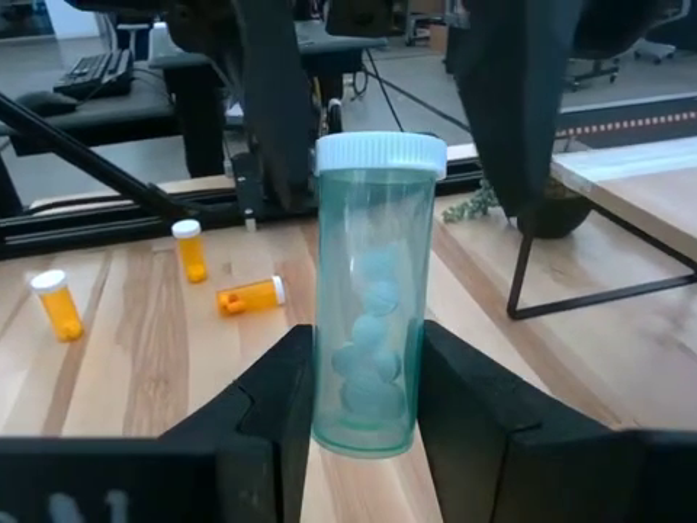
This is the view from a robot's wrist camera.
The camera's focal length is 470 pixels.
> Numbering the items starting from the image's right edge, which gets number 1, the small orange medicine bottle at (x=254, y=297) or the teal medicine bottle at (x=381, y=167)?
The teal medicine bottle.
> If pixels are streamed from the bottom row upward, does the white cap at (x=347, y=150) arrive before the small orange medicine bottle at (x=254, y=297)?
No.
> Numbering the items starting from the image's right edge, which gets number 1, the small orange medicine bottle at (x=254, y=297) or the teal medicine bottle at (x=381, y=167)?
The teal medicine bottle.
